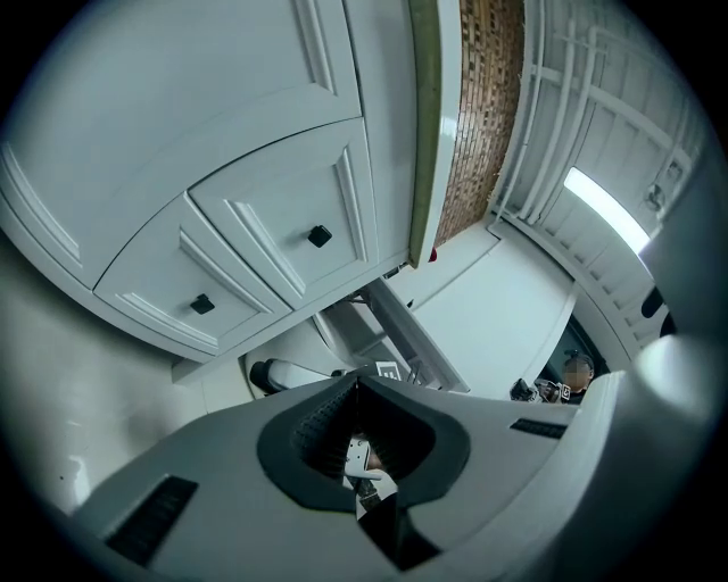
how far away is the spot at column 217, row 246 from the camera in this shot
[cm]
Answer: 17.7
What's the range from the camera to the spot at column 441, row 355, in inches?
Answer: 21.8
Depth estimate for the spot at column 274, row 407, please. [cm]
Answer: 6.4
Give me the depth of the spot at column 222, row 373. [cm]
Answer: 52.3
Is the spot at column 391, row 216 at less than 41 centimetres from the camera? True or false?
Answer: True.
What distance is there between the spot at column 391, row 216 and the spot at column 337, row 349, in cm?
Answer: 53.8
